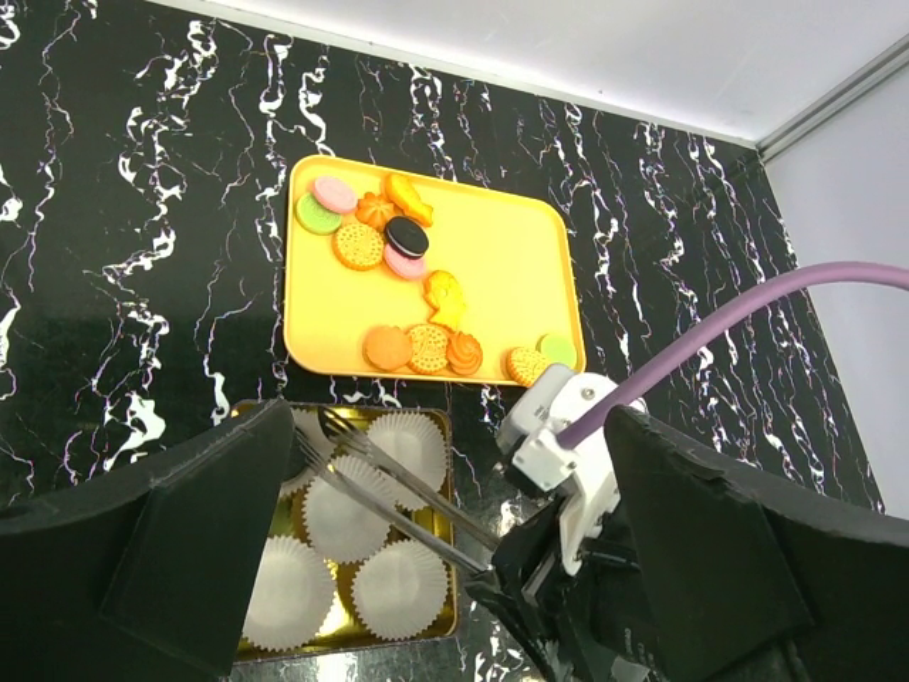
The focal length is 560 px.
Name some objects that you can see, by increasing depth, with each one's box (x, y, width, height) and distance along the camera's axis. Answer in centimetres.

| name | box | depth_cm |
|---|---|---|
| white paper cupcake liner | [243, 536, 92, 115] | 38.3 |
| gold baking tray | [232, 401, 225, 261] | 40.0 |
| white paper cupcake liner | [303, 456, 90, 107] | 40.5 |
| white paper cupcake liner | [352, 540, 97, 101] | 41.0 |
| white paper cupcake liner | [278, 408, 57, 91] | 42.6 |
| white paper cupcake liner | [366, 412, 81, 98] | 45.0 |
| orange round cookie | [364, 325, 49, 47] | 48.9 |
| green round cookie | [295, 193, 47, 43] | 51.3 |
| orange round cookie | [408, 324, 39, 51] | 51.3 |
| orange round cookie | [446, 332, 37, 43] | 51.6 |
| orange round cookie | [332, 223, 53, 48] | 51.7 |
| pink macaron | [311, 176, 45, 39] | 52.2 |
| pink macaron | [383, 244, 43, 36] | 52.7 |
| black sandwich cookie | [383, 216, 46, 44] | 53.1 |
| orange flower-shaped cookie | [355, 192, 46, 38] | 53.7 |
| yellow tray | [284, 155, 301, 230] | 60.3 |

